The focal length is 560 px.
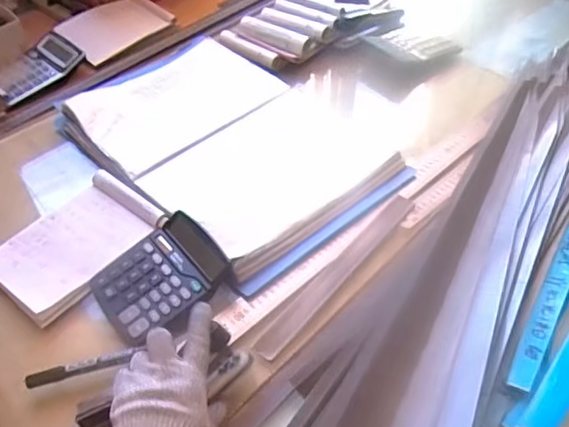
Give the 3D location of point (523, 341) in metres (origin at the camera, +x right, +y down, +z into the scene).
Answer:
(0.248, 0.133, 0.595)

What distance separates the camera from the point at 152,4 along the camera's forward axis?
1.22 m

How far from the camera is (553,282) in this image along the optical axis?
2.149 feet

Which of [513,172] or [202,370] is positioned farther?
[513,172]

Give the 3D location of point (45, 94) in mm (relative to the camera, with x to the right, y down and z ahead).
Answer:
(-446, -222, 1017)

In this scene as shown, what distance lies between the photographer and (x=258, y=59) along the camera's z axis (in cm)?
101.0

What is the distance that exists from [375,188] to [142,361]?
408 mm

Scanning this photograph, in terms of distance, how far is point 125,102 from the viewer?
3.030 feet

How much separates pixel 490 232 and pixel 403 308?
16.2cm

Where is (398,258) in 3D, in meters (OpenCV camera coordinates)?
(0.136, 0.053, 0.676)

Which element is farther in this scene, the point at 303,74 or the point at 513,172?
the point at 303,74

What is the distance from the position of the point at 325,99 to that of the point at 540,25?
433mm

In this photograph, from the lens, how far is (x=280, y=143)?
33.39 inches

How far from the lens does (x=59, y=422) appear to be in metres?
0.56

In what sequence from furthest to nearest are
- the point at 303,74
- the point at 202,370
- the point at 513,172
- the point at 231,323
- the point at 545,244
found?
the point at 303,74 → the point at 513,172 → the point at 545,244 → the point at 231,323 → the point at 202,370

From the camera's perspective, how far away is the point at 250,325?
2.061ft

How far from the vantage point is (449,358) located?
1.845 ft

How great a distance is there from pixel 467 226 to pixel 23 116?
77.6 centimetres

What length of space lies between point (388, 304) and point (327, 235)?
0.416 ft

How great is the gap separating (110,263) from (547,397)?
1.635 ft

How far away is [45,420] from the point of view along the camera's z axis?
563 mm

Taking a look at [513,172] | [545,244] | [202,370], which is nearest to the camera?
[202,370]

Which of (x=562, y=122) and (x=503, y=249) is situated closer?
(x=503, y=249)
